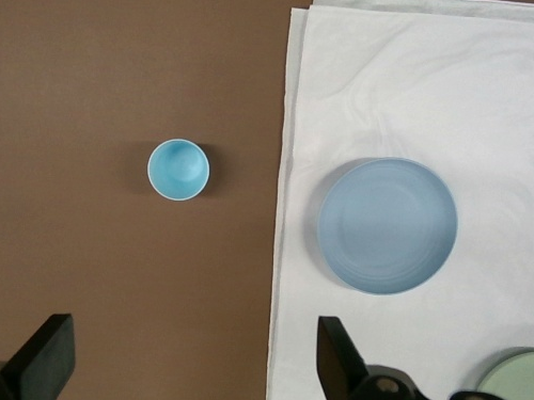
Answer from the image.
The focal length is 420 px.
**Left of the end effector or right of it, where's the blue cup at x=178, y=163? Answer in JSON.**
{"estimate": "left"}

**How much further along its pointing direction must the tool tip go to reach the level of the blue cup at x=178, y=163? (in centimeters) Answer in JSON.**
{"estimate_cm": 42.6}

